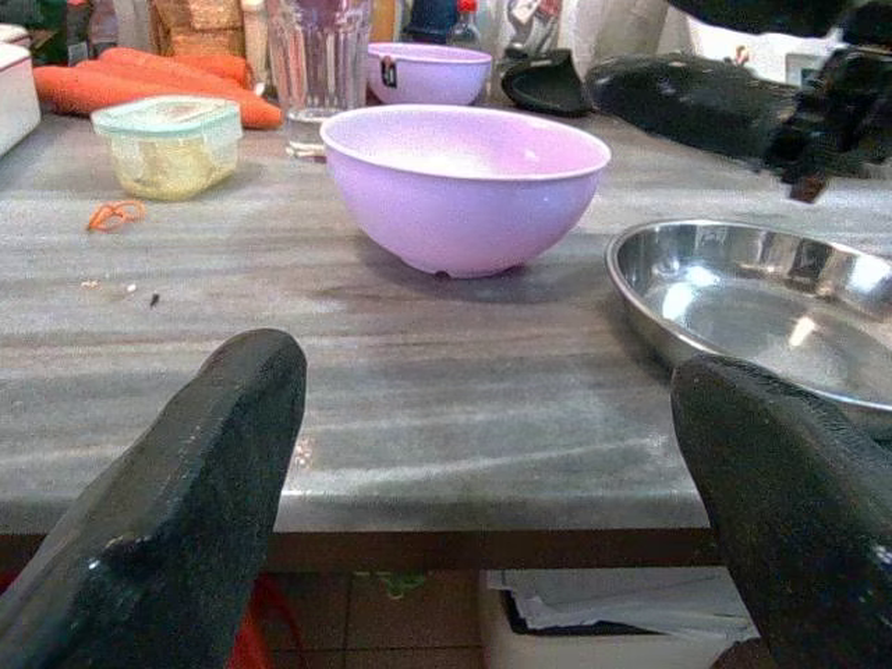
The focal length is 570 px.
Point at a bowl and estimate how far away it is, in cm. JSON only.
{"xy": [466, 191], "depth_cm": 22.3}
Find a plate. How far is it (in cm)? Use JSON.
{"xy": [788, 303], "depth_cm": 26.4}
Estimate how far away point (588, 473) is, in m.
0.18
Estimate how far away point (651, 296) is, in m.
0.27
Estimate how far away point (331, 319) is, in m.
0.24
